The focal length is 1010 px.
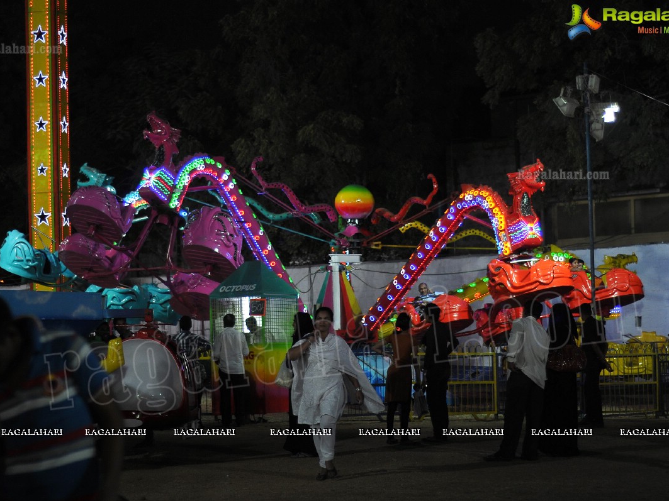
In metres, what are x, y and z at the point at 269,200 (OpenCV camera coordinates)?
(-1.94, -1.49, 30.21)

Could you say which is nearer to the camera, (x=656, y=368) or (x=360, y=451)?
(x=360, y=451)

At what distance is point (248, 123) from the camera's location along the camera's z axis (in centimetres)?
2934

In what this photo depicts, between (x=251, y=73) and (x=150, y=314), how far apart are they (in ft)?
53.2

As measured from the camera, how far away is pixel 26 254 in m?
20.2

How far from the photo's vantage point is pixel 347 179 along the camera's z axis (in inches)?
1116

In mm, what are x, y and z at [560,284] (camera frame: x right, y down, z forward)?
(3668, 552, 16339)

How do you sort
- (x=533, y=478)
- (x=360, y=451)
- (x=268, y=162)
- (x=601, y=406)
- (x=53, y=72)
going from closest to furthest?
1. (x=533, y=478)
2. (x=360, y=451)
3. (x=601, y=406)
4. (x=53, y=72)
5. (x=268, y=162)

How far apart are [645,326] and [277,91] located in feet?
38.5

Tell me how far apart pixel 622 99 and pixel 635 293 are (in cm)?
838

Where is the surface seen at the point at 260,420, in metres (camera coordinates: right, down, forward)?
(-1.22, 2.82, 16.65)

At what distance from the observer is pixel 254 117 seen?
28201 mm

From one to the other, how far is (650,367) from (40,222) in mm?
13743

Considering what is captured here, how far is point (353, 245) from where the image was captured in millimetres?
19779

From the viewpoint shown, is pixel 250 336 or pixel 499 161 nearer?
pixel 250 336

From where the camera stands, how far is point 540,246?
17.2 metres

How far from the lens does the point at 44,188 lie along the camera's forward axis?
895 inches

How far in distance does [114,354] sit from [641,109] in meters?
16.7

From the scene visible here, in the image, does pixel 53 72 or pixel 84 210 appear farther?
pixel 53 72

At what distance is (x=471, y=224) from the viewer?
30.9 metres

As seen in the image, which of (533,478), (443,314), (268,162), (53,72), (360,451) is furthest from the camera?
(268,162)

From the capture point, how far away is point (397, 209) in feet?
97.0

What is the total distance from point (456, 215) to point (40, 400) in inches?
579
